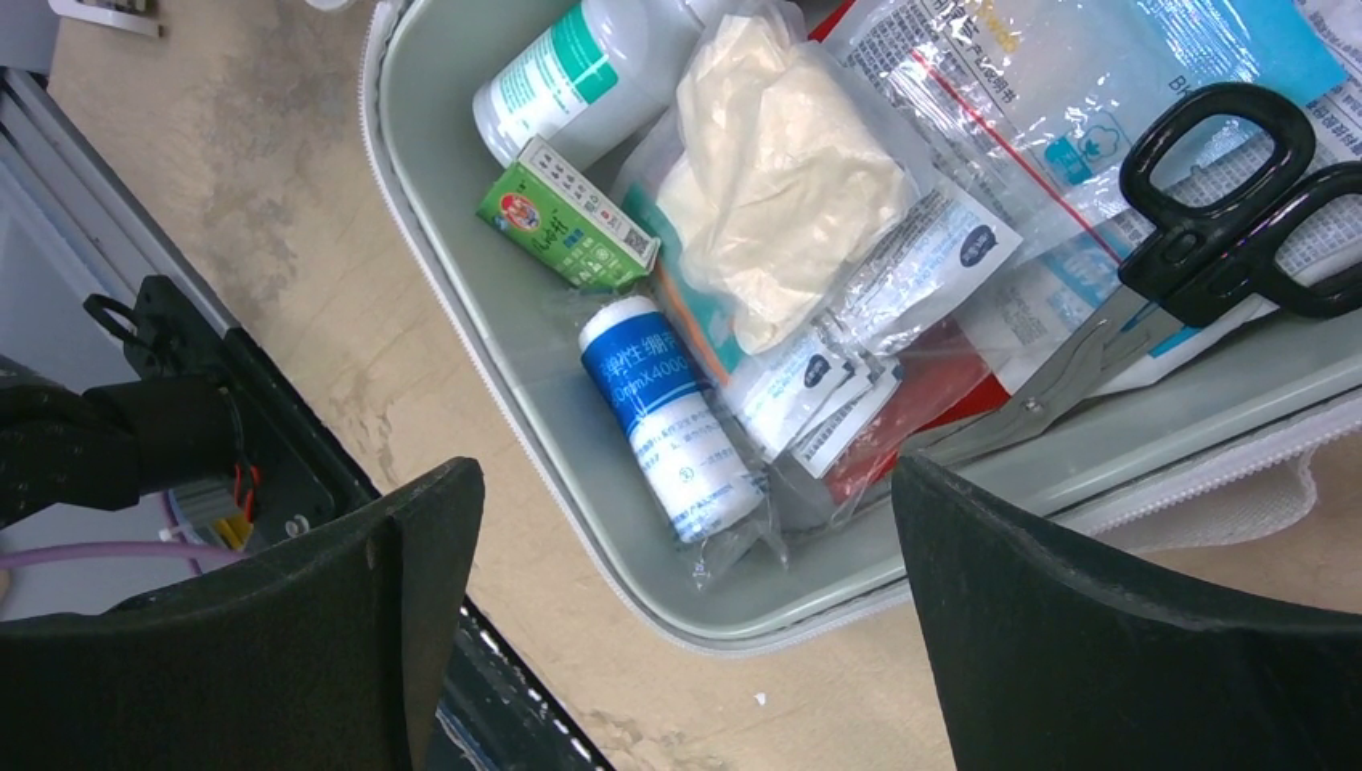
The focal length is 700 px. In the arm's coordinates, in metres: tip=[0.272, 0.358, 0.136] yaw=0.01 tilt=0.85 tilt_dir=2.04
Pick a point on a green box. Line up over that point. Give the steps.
Green box: at (546, 208)
Spot straight below the gripper: (800, 411)
Gap right in the picture ≈ -0.085 m
Gap up in the picture ≈ 0.065 m
Picture right, in the arm's axes = (cos(yaw), sin(yaw)) = (cos(0.01), sin(0.01)) = (1.000, 0.010)
Picture up, in the arm's axes = (-sin(yaw), cos(yaw)) = (-0.010, 1.000)
Move = gap right * picture right + gap up * picture up = -0.085 * (1.000, 0.010) + 0.065 * (-0.010, 1.000) = (-0.086, 0.064) m
Target = tip + move = (0.272, 0.358) + (-0.086, 0.064) = (0.186, 0.422) m
Distance to move = sqrt((-0.086)^2 + 0.064^2) = 0.107 m
Lined up already (within 0.02 m)? 0.107 >= 0.02, so no
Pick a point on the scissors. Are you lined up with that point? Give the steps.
Scissors: at (1203, 264)
Spot straight below the gripper: (800, 411)
Gap right in the picture ≈ 0.100 m
Gap up in the picture ≈ 0.044 m
Picture right, in the arm's axes = (cos(yaw), sin(yaw)) = (cos(0.01), sin(0.01)) = (1.000, 0.010)
Picture up, in the arm's axes = (-sin(yaw), cos(yaw)) = (-0.010, 1.000)
Move = gap right * picture right + gap up * picture up = 0.100 * (1.000, 0.010) + 0.044 * (-0.010, 1.000) = (0.100, 0.045) m
Target = tip + move = (0.272, 0.358) + (0.100, 0.045) = (0.372, 0.403) m
Distance to move = sqrt(0.100^2 + 0.045^2) = 0.110 m
Lined up (within 0.02 m)? 0.110 >= 0.02, so no
